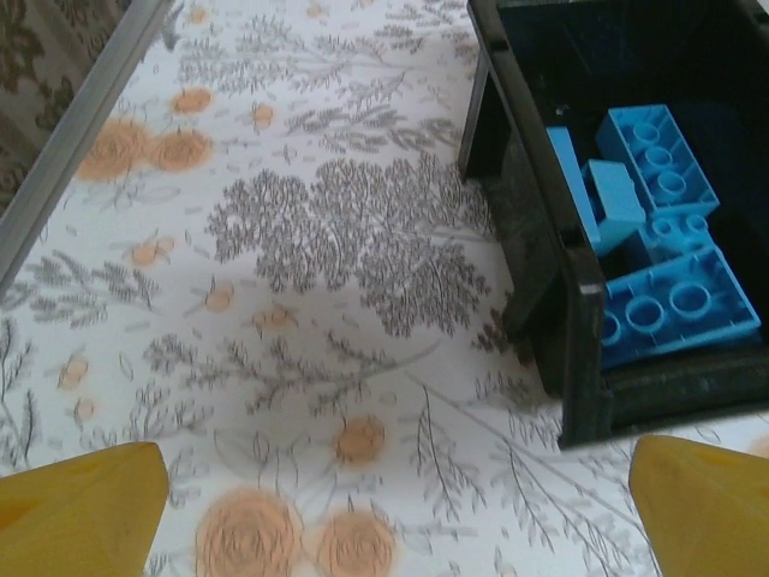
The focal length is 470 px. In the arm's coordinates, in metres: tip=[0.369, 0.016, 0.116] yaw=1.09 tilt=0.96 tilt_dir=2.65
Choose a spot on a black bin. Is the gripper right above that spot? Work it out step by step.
Black bin: at (537, 259)
Spot straight below the gripper: (392, 502)
Gap right in the picture ~ 0.051 m
Gap up in the picture ~ 0.073 m
Picture right, in the arm's axes = (cos(yaw), sin(yaw)) = (cos(1.09), sin(1.09)) = (0.462, 0.887)
Picture up, in the arm's axes = (-sin(yaw), cos(yaw)) = (-0.887, 0.462)
Move = gap right * picture right + gap up * picture up = 0.051 * (0.462, 0.887) + 0.073 * (-0.887, 0.462) = (-0.041, 0.079) m
Goal = tip + move = (0.369, 0.016) + (-0.041, 0.079) = (0.328, 0.095) m
Length of the move = sqrt((-0.041)**2 + 0.079**2) = 0.089 m
Lined up (within 0.02 m)? 0.089 >= 0.02, so no
